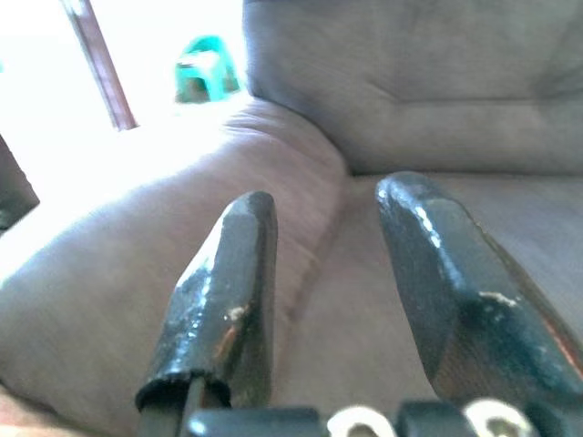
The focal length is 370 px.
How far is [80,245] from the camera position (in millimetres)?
315

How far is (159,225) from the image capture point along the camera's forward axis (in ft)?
1.129

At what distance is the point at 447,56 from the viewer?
58.5cm

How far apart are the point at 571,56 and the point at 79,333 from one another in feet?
2.400

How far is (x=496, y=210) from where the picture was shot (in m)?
0.497

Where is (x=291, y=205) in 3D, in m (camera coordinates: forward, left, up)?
(0.463, -0.002, 0.005)

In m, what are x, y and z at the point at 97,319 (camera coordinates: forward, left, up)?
(0.269, 0.144, -0.082)

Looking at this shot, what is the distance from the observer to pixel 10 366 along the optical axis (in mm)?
266

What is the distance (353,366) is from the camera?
341 millimetres

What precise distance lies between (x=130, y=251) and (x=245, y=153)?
227 millimetres

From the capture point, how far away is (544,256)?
40.6 cm

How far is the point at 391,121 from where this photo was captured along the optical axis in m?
0.623

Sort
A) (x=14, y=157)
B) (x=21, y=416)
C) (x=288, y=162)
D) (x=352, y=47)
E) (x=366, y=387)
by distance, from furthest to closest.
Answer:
(x=14, y=157) > (x=352, y=47) > (x=288, y=162) > (x=366, y=387) > (x=21, y=416)

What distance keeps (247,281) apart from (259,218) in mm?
17

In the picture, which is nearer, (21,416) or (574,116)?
(21,416)

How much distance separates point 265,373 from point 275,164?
44.4cm

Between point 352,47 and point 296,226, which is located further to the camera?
point 352,47

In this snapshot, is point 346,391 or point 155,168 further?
point 155,168

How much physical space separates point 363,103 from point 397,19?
0.464ft

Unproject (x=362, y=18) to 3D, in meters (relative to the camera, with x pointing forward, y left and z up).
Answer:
(0.607, -0.120, 0.318)

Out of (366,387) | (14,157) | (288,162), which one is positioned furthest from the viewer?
(14,157)

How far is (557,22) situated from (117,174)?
670 mm

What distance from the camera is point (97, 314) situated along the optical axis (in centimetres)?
27.0
